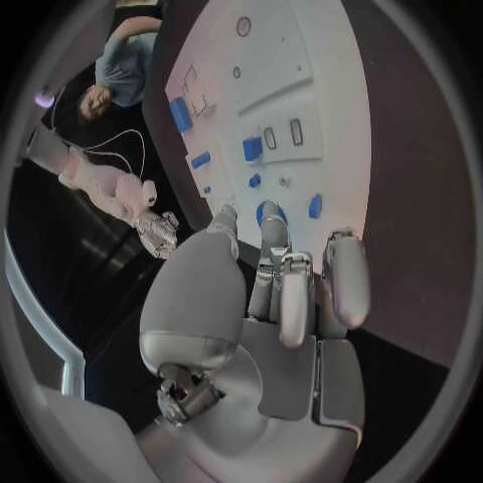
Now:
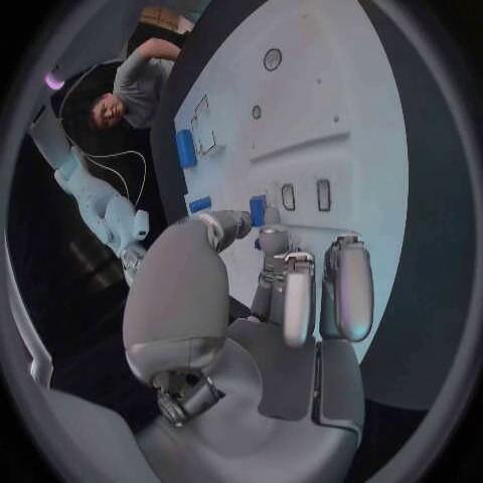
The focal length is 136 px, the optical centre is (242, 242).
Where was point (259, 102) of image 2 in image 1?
[237, 63]
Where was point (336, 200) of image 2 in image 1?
[307, 135]
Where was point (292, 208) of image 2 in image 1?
[274, 147]
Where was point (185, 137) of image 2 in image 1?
[178, 104]
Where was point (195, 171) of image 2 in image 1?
[192, 132]
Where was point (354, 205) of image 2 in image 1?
[323, 137]
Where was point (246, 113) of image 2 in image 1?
[228, 74]
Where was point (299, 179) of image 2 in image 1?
[276, 122]
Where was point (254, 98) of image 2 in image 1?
[233, 61]
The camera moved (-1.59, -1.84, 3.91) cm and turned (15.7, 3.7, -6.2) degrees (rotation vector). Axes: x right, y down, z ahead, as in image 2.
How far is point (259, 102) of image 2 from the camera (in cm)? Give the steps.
Match in image 1: (237, 63)
Lens distortion: too large to triangulate
Depth ≈ 11.9 cm
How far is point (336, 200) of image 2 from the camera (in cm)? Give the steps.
Match in image 1: (307, 135)
Lens distortion: too large to triangulate
Depth ≈ 10.2 cm
